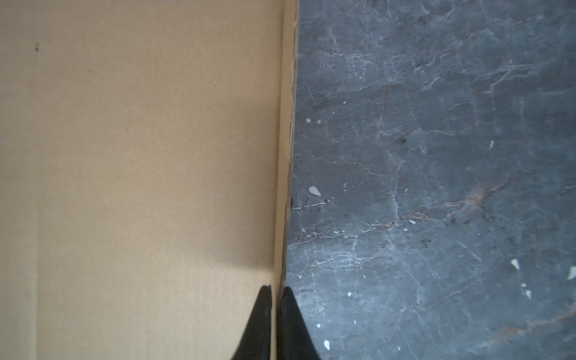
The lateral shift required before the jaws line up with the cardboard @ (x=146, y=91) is 77 mm to the left.
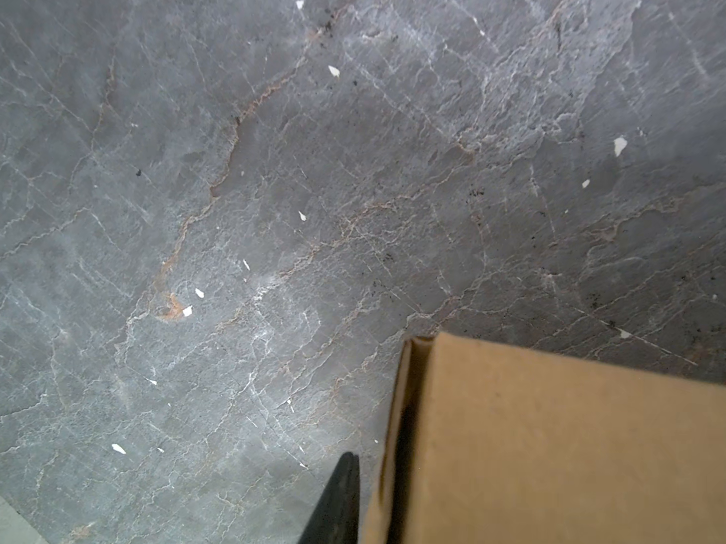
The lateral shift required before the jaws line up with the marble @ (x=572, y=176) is 76 mm to the right.
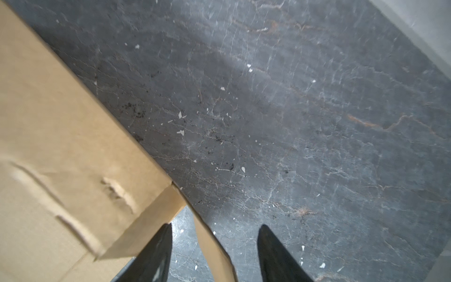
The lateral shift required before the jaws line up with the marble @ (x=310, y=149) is 160 mm to the right.
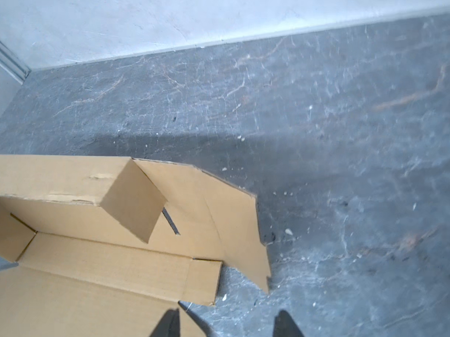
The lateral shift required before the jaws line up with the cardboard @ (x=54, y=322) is 219 mm to the left.
